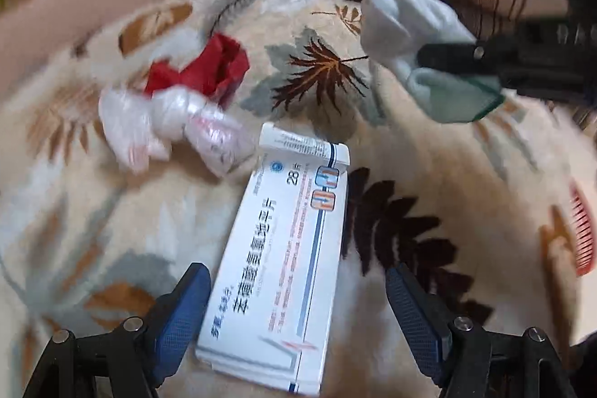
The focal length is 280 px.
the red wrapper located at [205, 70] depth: 17 cm
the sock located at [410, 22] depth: 12 cm
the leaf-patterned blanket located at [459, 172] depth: 17 cm
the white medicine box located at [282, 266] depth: 12 cm
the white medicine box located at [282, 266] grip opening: 5 cm
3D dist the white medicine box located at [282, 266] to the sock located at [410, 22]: 15 cm
